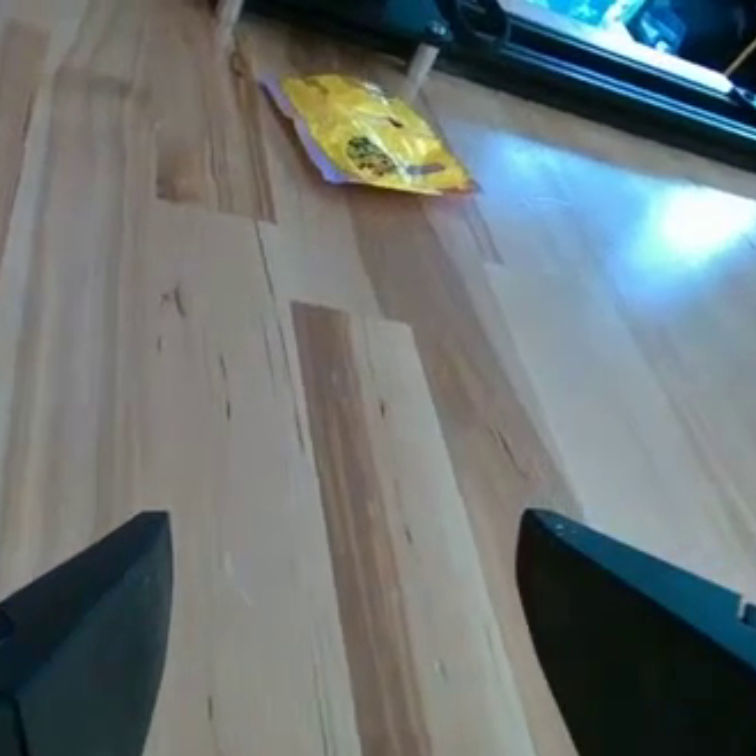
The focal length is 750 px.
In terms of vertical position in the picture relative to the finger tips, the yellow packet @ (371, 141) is further up.
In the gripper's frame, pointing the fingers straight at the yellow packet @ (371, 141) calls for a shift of 2.4 centimeters right and 5.3 centimeters up.
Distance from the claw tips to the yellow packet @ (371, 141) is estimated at 24.4 centimeters.
